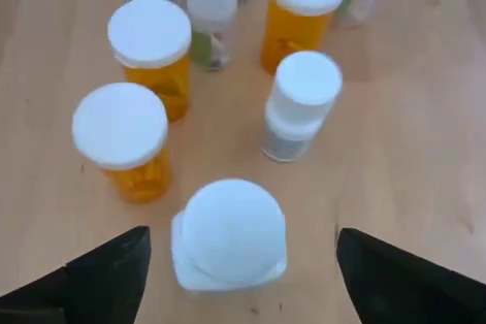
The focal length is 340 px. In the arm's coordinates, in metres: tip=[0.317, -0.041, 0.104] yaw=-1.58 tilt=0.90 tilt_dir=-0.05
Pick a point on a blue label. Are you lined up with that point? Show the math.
Blue label: pixel (229, 234)
Going straight down, the gripper lands at: (237, 269)
Offset right in the image ≈ -0.003 m
Offset up in the image ≈ 0.014 m
Image right, in the arm's axes = (cos(yaw), sin(yaw)) = (cos(-1.58), sin(-1.58)) = (-0.009, -1.000)
Image up, in the arm's axes = (-sin(yaw), cos(yaw)) = (1.000, -0.009)
Move = offset right · image right + offset up · image up = -0.003 · (-0.009, -1.000) + 0.014 · (1.000, -0.009) = (0.014, 0.003) m
New position = tip + move = (0.317, -0.041) + (0.014, 0.003) = (0.331, -0.038) m
Distance to move = √(0.014² + 0.003²) = 0.014 m
Lined up (within 0.02 m)? 0.014 < 0.02, so yes
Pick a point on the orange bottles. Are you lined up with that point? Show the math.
Orange bottles: pixel (123, 139)
Going straight down, the gripper lands at: (237, 269)
Offset right in the image ≈ -0.054 m
Offset up in the image ≈ 0.068 m
Image right, in the arm's axes = (cos(yaw), sin(yaw)) = (cos(-1.58), sin(-1.58)) = (-0.009, -1.000)
Image up, in the arm's axes = (-sin(yaw), cos(yaw)) = (1.000, -0.009)
Move = offset right · image right + offset up · image up = -0.054 · (-0.009, -1.000) + 0.068 · (1.000, -0.009) = (0.068, 0.053) m
New position = tip + move = (0.317, -0.041) + (0.068, 0.053) = (0.385, 0.012) m
Distance to move = √(0.068² + 0.053²) = 0.086 m
Lined up (within 0.02 m)? 0.086 ≥ 0.02, so no
